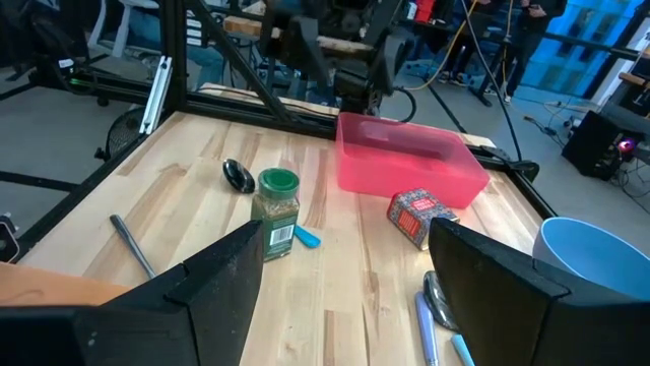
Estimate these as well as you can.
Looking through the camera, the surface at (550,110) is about 4.273m away.
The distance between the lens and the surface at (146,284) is 0.065m.
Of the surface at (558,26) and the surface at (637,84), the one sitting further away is the surface at (558,26).
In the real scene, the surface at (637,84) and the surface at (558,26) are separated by 1.690m, point to point.
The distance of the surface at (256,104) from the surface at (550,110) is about 4.790m.
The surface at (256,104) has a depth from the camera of 0.719m.
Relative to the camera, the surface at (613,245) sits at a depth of 0.459m.
